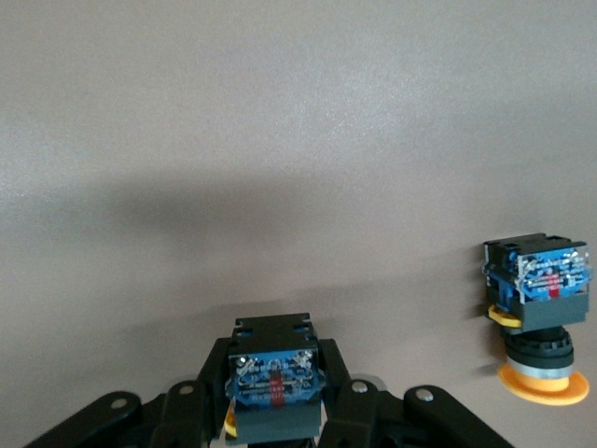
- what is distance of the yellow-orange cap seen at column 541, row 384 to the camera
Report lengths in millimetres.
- 173 millimetres
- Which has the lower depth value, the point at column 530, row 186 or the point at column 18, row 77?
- The point at column 18, row 77
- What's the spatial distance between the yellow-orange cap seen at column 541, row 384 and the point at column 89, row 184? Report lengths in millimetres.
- 236 millimetres
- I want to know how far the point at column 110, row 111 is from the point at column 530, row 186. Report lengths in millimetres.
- 207 millimetres
